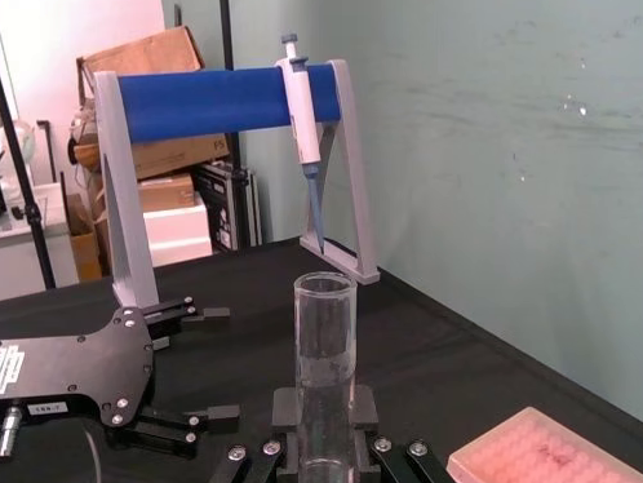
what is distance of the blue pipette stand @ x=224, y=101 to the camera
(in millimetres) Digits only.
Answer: 547
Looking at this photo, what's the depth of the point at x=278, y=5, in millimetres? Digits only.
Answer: 1358
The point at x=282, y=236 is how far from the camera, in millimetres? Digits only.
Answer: 1679
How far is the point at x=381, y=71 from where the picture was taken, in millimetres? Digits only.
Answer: 1048
